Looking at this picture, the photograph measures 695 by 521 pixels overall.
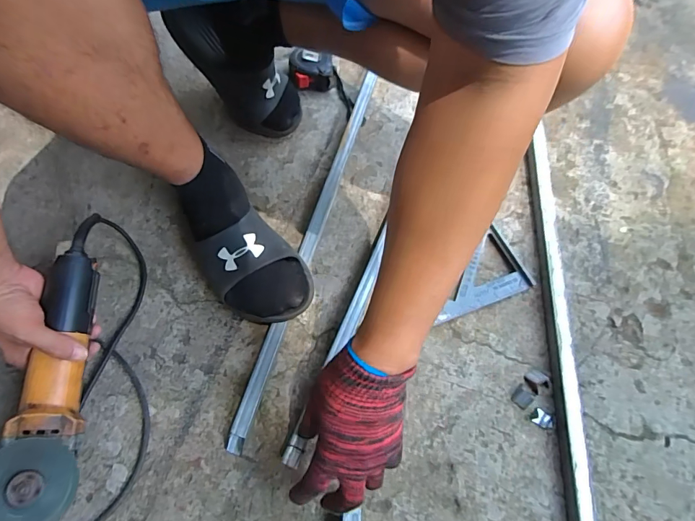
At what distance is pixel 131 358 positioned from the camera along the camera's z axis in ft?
1.592

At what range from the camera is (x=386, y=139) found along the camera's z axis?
69.3cm

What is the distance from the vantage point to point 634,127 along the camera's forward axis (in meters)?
0.765

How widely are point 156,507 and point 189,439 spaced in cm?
7.3

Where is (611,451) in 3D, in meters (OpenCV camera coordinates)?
(0.304, 0.223, 0.512)

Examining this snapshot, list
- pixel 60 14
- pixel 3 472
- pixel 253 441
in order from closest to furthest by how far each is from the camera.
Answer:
pixel 60 14 < pixel 3 472 < pixel 253 441

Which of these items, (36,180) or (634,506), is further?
(36,180)

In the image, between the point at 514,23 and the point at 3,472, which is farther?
the point at 3,472

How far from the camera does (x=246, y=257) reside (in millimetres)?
491

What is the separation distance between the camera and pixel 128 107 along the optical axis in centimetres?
29.4

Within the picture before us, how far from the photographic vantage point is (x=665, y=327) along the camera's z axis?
0.594m

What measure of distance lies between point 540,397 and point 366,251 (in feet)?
0.932

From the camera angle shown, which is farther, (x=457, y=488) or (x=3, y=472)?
(x=457, y=488)

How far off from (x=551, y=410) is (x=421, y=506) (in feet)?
0.638

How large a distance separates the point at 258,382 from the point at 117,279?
24.8 cm

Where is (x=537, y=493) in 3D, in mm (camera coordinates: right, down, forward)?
(207, 260, 480)

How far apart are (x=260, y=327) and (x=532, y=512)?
37.1cm

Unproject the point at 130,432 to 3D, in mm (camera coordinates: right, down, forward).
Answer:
(-256, 202, 449)

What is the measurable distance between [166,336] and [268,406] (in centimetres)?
16.1

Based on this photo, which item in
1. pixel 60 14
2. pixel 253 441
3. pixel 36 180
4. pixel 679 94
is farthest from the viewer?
pixel 679 94

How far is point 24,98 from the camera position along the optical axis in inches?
8.93

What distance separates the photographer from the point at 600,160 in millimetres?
721

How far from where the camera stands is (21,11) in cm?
18.7
